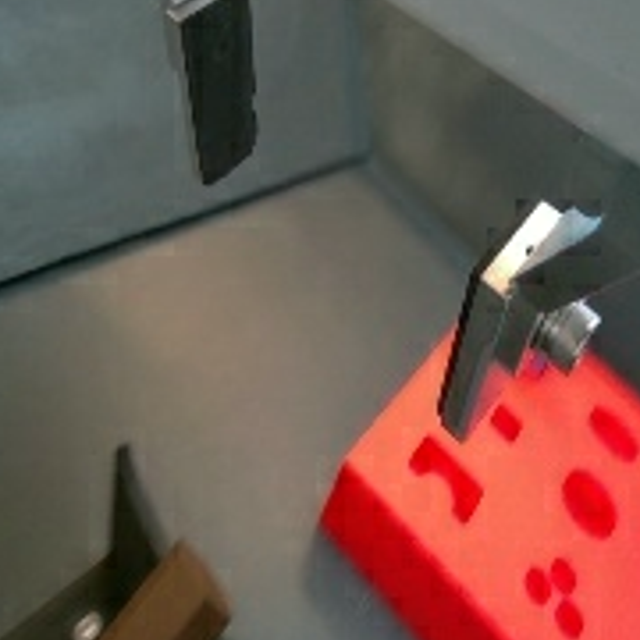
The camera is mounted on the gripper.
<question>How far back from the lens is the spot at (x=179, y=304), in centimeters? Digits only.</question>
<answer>40.5</answer>
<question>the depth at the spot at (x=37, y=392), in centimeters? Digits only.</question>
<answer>32.5</answer>
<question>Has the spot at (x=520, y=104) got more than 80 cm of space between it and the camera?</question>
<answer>No.</answer>
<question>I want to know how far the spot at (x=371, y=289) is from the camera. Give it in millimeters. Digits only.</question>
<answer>488</answer>
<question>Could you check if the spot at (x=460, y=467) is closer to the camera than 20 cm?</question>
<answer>No.</answer>
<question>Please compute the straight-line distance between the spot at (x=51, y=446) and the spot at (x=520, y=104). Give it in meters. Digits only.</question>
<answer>0.453</answer>
